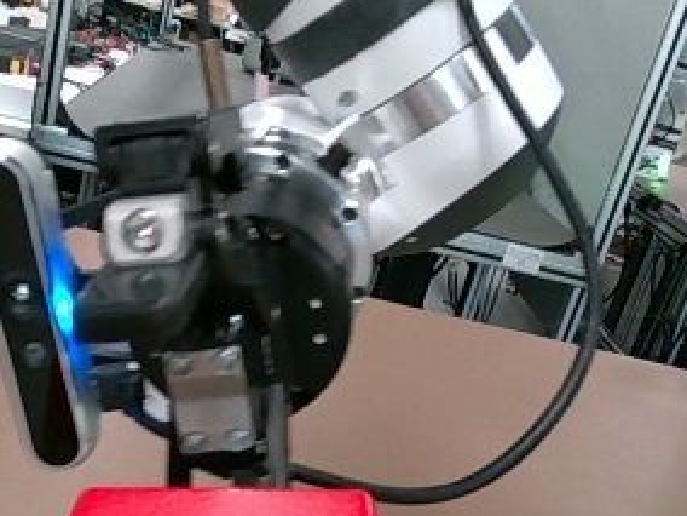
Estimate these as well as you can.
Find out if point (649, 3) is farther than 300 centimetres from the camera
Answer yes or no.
no

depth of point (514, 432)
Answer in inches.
41.5 inches

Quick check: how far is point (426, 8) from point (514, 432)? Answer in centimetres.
75.5 centimetres

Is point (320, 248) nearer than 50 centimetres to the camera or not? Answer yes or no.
yes

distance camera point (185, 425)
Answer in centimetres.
34.3 centimetres

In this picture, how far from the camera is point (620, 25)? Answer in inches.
91.4 inches

